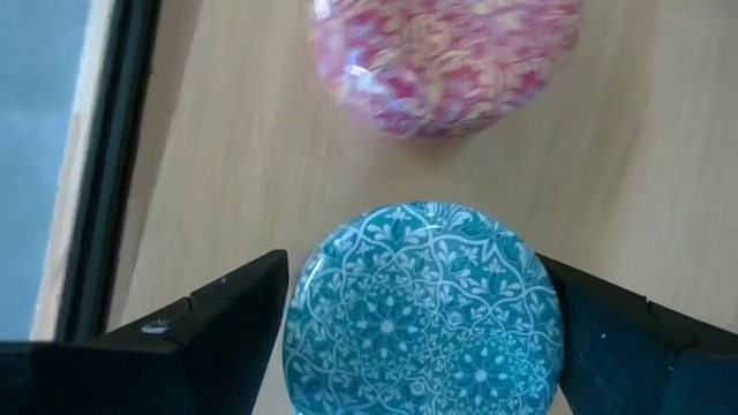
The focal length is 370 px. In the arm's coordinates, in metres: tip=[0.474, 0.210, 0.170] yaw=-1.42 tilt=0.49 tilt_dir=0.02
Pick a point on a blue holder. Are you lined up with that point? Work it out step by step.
Blue holder: at (421, 311)
Going straight down, the gripper lands at: (406, 276)
Error right in the image ~ -0.001 m
Error up in the image ~ -0.007 m
Image right, in the arm's axes = (cos(yaw), sin(yaw)) = (cos(-1.42), sin(-1.42)) = (0.150, -0.989)
Image up, in the arm's axes = (-sin(yaw), cos(yaw)) = (0.989, 0.150)
Move = error right * image right + error up * image up = -0.001 * (0.150, -0.989) + (-0.007) * (0.989, 0.150) = (-0.007, 0.000) m
Goal = tip + move = (0.474, 0.210) + (-0.007, 0.000) = (0.467, 0.210) m
Length of the move = sqrt((-0.007)**2 + 0.000**2) = 0.007 m
Lined up (within 0.02 m)? 0.007 < 0.02, so yes
